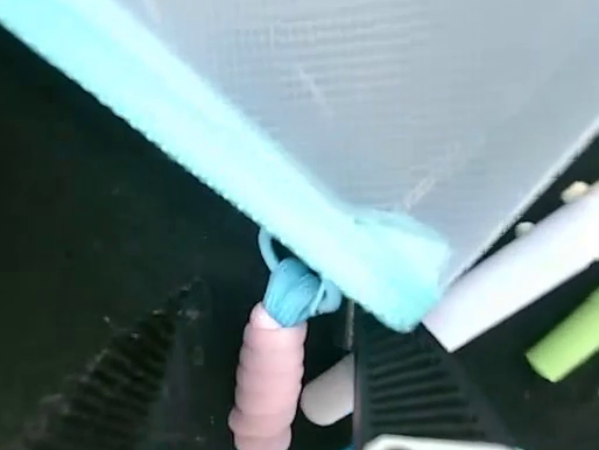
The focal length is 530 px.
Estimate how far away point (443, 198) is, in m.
0.121
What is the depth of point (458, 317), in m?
0.119
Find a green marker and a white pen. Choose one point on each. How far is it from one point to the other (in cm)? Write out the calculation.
Green marker: pixel (582, 332), depth ≈ 12.7 cm
White pen: pixel (541, 271), depth ≈ 11.3 cm
Offset in the image plane ≈ 2.4 cm
Depth offset = 12.7 - 11.3 = 1.4 cm
Total distance = sqrt(offset in the image plane^2 + depth offset^2) = sqrt(2.4^2 + 1.4^2) = 2.8 cm
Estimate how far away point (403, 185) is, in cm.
12.0
